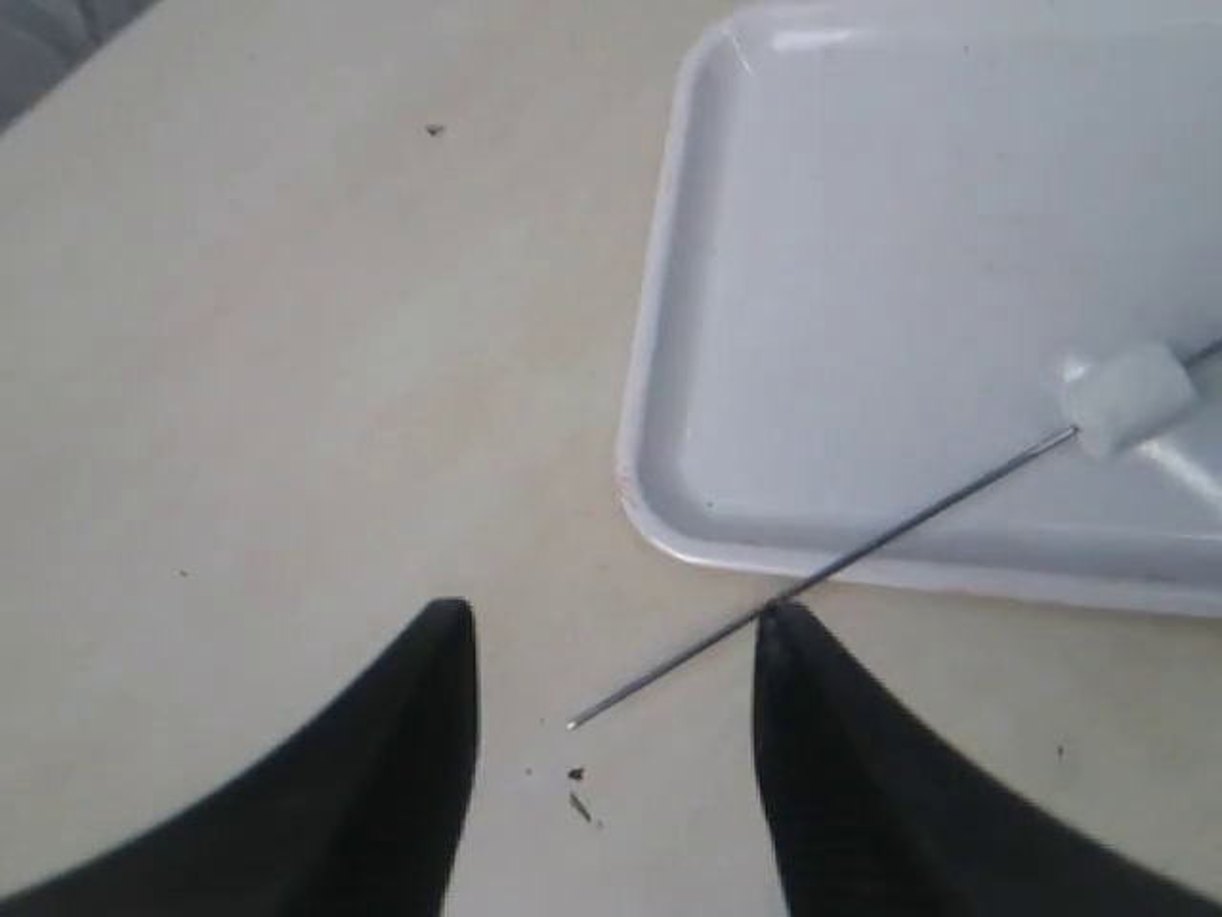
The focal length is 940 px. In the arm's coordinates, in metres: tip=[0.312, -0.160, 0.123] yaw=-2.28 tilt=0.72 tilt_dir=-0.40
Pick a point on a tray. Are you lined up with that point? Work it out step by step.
Tray: pixel (930, 205)
Going straight down, the gripper lands at: (748, 701)
Error right in the picture ≈ 0.060 m
Error up in the picture ≈ 0.139 m
Picture right, in the arm's axes = (cos(yaw), sin(yaw)) = (cos(-2.28), sin(-2.28)) = (-0.651, -0.759)
Picture up, in the arm's axes = (-sin(yaw), cos(yaw)) = (0.759, -0.651)
Move = error right × picture right + error up × picture up = 0.060 × (-0.651, -0.759) + 0.139 × (0.759, -0.651) = (0.066, -0.136) m
Target = tip + move = (0.312, -0.160) + (0.066, -0.136) = (0.378, -0.296) m
Length of the move = √(0.066² + (-0.136)²) = 0.151 m
Lined up (within 0.02 m)? 0.151 ≥ 0.02, so no
